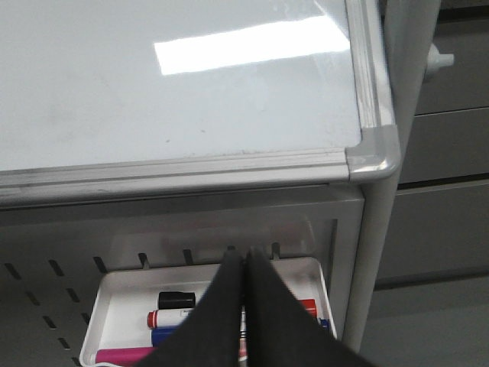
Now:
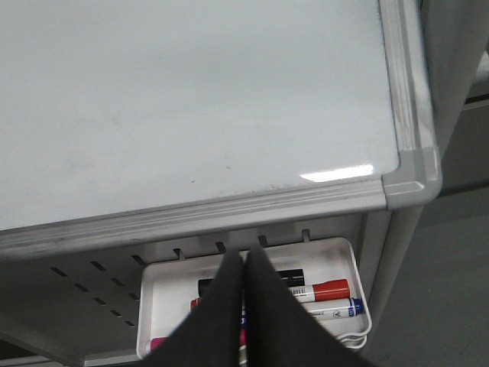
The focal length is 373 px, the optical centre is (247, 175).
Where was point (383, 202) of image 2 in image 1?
[346, 173]
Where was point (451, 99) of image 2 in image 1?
[407, 85]
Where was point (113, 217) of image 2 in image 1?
[84, 168]
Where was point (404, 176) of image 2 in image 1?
[366, 150]
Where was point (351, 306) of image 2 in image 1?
hidden
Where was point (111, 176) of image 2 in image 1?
[89, 129]
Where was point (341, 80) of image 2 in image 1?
[312, 64]
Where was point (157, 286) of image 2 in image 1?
[115, 298]
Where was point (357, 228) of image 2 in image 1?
[327, 245]
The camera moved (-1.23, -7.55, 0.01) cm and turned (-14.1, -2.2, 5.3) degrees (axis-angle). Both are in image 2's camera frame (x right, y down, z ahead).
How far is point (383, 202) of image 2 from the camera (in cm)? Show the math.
Match in image 1: (346, 173)
Lens distortion: small
Without the rotation = (346, 173) rotated by (14.1, 2.2, -5.3) degrees = (360, 68)
Shift in y = 68 - 202 = -134 px
Pixels from centre = 68 - 175 = -107 px
Depth = (focal length * move down - pixels from centre * move ahead) / shift = (373 * (-7.55) - (-107) * 0.01) / (-134) = (-2816.15 - (-1.07)) / (-134) = -2815.08 / (-134) = 21.0 cm
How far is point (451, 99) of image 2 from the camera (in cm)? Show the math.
Match in image 1: (407, 85)
Lens distortion: small
Without the rotation = (407, 85) rotated by (14.1, 2.2, -5.3) degrees = (427, -41)
Shift in y = -41 - 99 = -140 px
Pixels from centre = -41 - 175 = -216 px
Depth = (focal length * move down - pixels from centre * move ahead) / shift = (373 * (-7.55) - (-216) * 0.01) / (-140) = (-2816.15 - (-2.16)) / (-140) = -2813.99 / (-140) = 20.1 cm
